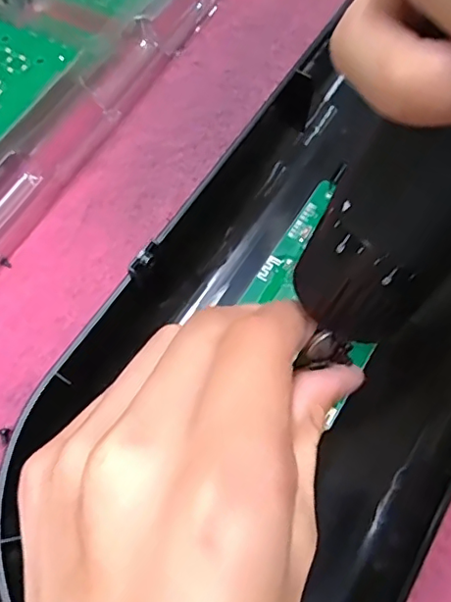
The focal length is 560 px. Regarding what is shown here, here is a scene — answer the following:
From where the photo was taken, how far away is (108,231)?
0.274m

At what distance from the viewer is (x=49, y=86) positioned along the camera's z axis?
0.916 ft

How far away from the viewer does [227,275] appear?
0.848 ft

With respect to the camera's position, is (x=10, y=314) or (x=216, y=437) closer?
(x=216, y=437)

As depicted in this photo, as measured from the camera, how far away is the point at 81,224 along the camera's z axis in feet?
0.905

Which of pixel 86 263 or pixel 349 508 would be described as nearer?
pixel 349 508

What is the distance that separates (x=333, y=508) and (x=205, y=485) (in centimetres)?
14.0

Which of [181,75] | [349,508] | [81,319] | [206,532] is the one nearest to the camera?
[206,532]

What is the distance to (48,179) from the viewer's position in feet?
0.916

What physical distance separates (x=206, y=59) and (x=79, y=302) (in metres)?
0.160

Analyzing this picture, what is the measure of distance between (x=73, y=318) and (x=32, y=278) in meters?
0.029

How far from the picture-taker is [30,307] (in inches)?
10.20

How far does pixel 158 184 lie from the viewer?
28.5cm

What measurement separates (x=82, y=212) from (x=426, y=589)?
0.718 feet

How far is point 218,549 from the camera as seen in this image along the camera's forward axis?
11.0 centimetres

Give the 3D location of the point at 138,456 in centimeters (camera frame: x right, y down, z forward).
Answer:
(-1.8, 3.2, 12.0)

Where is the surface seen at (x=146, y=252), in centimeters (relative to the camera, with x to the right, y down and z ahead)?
(-3.0, -1.8, 21.0)

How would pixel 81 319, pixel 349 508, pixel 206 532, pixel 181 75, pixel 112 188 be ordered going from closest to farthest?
pixel 206 532 < pixel 349 508 < pixel 81 319 < pixel 112 188 < pixel 181 75

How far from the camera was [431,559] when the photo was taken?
0.220m

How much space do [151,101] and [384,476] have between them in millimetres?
221

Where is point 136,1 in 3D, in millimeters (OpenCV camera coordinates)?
(-51, -173, 315)
